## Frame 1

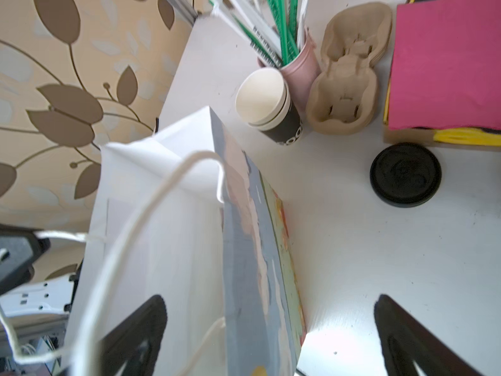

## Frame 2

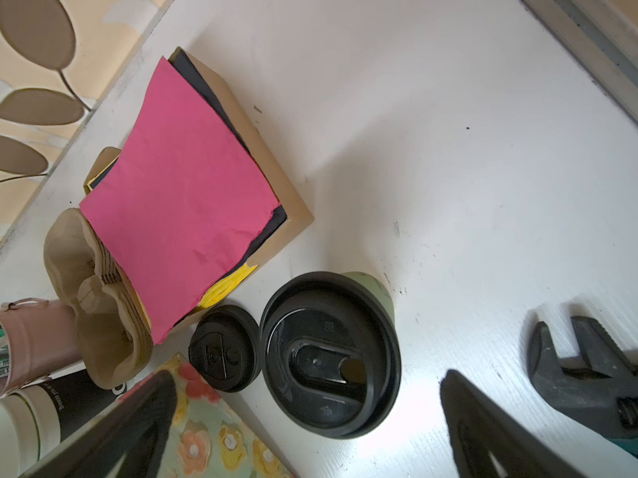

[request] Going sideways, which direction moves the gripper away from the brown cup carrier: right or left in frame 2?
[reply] Right
